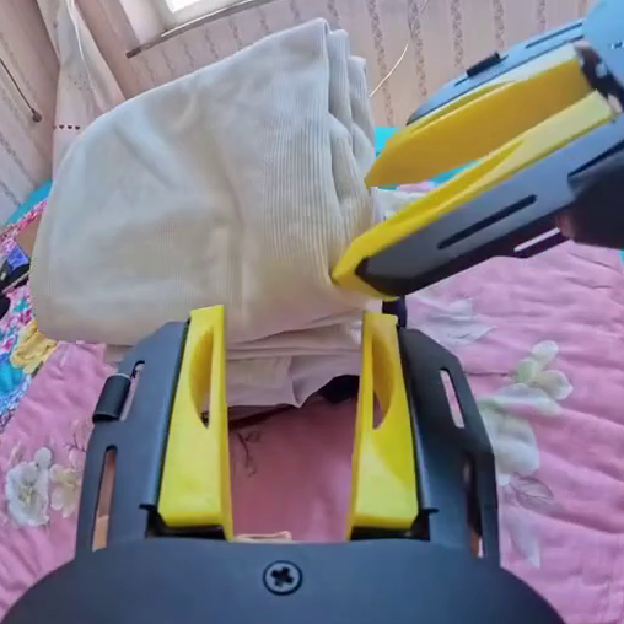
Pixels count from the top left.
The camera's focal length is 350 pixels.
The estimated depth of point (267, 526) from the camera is 32.4 cm.
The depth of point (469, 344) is 39.6 cm.
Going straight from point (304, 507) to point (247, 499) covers 6.6 cm.
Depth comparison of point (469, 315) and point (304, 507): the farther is point (469, 315).
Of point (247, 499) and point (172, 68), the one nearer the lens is point (247, 499).
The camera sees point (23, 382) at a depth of 55.4 cm.
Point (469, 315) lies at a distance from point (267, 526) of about 34.7 cm.
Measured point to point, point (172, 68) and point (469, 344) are 175.7 cm apart.
